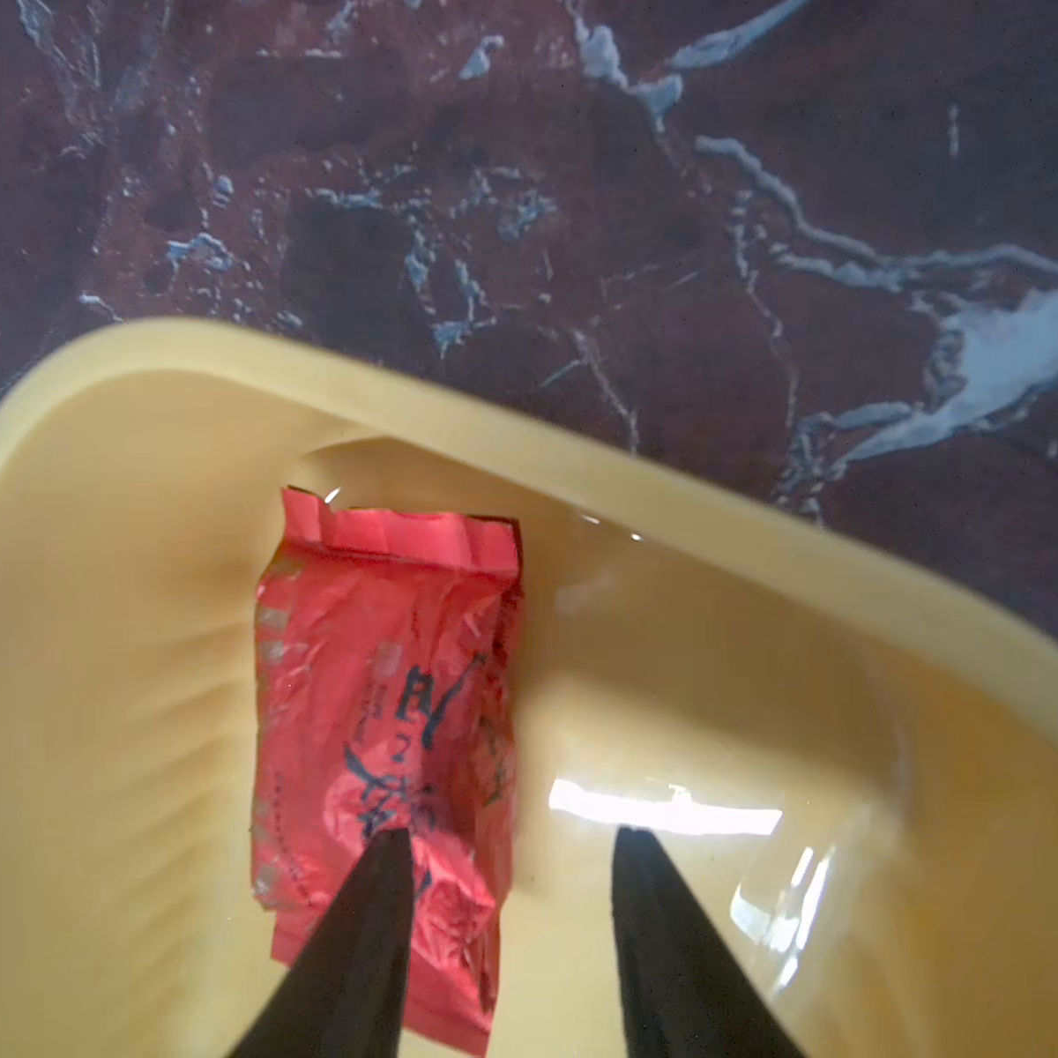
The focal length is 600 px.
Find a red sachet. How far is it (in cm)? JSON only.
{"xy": [385, 614], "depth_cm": 11.0}
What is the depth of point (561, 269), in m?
0.12
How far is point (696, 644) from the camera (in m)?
0.12
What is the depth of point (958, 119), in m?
0.09
